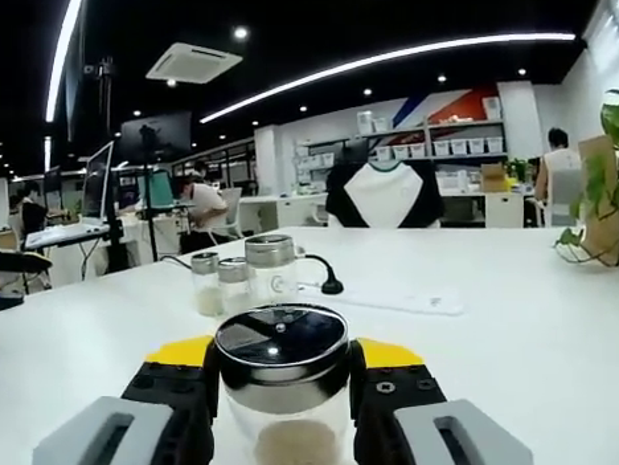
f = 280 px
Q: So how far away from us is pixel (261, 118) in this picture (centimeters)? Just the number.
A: 561
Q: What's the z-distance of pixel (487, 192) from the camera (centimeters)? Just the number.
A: 230
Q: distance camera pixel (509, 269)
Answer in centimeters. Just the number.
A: 43
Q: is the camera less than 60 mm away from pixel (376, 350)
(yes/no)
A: no
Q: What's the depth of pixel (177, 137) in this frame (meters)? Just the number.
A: 1.87
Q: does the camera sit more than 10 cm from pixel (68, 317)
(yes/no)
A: yes
